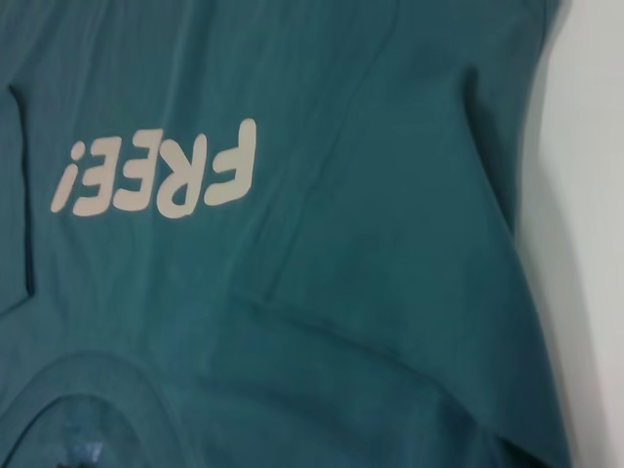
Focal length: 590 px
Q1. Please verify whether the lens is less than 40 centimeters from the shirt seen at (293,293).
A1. Yep

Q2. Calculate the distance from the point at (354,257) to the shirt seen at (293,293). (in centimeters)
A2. 3.6 centimeters

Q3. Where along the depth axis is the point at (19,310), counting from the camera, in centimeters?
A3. 39.7 centimeters

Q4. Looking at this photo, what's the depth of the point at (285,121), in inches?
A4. 12.4 inches

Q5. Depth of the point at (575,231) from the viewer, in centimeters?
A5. 22.6 centimeters

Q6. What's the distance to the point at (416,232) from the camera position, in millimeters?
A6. 254 millimeters

